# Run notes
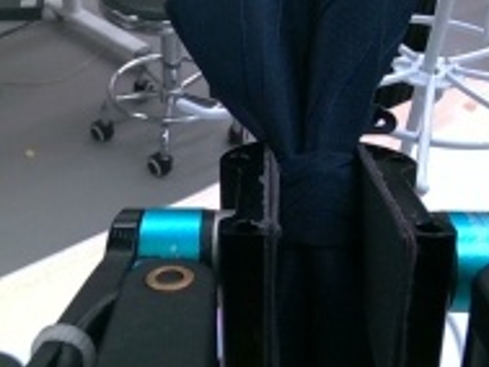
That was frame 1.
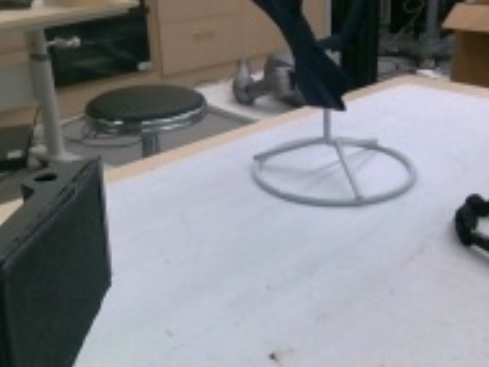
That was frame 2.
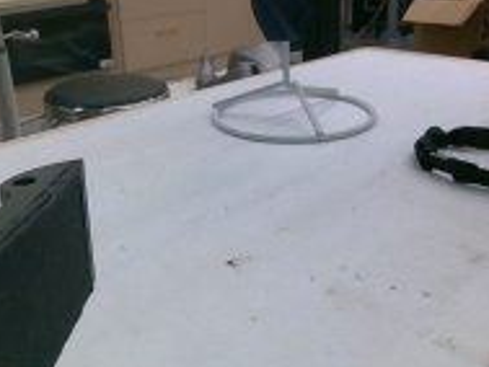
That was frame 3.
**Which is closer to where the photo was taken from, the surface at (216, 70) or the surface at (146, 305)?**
The surface at (146, 305)

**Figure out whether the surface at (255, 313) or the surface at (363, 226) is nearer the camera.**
The surface at (255, 313)

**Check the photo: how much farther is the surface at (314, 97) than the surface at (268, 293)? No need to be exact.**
1 ft

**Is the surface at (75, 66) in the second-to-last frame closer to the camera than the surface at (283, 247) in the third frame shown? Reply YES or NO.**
NO

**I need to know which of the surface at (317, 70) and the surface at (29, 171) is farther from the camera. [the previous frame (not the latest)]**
The surface at (29, 171)

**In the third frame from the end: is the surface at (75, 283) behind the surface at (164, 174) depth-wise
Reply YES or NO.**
NO

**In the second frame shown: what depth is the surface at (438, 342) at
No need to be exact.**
1 ft

